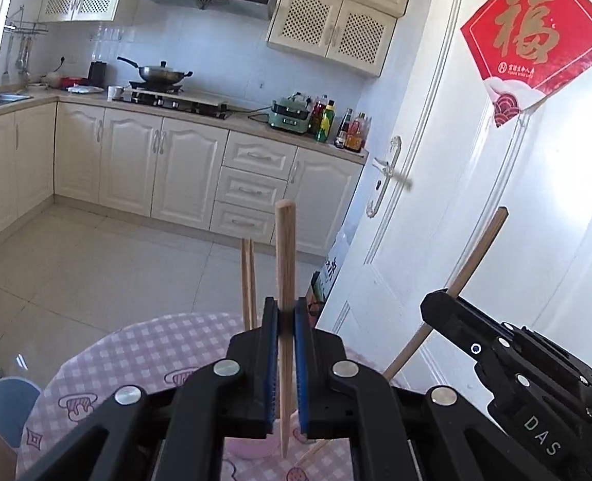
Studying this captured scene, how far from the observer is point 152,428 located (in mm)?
62

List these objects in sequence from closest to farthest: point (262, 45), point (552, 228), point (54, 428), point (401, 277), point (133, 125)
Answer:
point (54, 428) → point (552, 228) → point (401, 277) → point (133, 125) → point (262, 45)

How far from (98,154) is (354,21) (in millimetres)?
1810

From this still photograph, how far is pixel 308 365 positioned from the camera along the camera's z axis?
81 mm

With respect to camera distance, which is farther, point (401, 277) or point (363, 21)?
point (363, 21)

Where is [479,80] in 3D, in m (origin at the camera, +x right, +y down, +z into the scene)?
(0.395, -0.335, 0.531)

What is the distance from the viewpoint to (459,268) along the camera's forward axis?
1.838 ft

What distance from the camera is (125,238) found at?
1725 mm

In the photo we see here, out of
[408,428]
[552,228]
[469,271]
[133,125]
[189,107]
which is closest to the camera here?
[408,428]

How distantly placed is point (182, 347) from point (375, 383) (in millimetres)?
412

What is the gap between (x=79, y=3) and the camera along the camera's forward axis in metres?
1.33

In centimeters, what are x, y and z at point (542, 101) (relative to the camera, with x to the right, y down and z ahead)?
(43.0, -23.2, 38.5)

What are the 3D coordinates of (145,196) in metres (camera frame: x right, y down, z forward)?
(-0.943, -0.268, 1.827)

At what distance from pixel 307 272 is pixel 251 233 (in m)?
0.43

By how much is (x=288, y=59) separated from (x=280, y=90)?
0.23 meters

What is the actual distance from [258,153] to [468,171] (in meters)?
1.36

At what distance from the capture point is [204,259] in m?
1.81

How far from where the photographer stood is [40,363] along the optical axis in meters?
0.86

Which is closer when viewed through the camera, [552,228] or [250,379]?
[250,379]

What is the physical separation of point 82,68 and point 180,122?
3.965 feet

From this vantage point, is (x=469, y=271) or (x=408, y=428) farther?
(x=469, y=271)

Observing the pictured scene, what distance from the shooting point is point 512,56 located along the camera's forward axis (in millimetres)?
428

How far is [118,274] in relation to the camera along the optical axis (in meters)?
1.45
